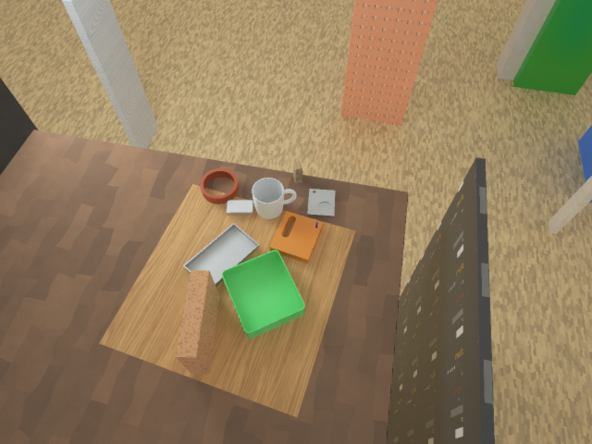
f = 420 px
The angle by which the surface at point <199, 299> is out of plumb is 89 degrees.
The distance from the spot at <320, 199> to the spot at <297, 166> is 9.8 cm.
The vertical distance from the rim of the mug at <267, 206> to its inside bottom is 7.1 cm.
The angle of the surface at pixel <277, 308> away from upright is 90 degrees.
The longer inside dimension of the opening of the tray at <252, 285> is 14.4 cm.
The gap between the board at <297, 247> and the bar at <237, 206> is 7.5 cm.
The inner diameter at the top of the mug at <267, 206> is 7.0 cm.
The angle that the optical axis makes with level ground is 58 degrees.
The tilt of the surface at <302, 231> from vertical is 90 degrees.
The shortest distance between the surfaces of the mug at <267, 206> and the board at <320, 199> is 3.6 cm.
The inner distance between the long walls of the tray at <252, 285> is 12.7 cm.
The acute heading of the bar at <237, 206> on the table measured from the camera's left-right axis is 1 degree.
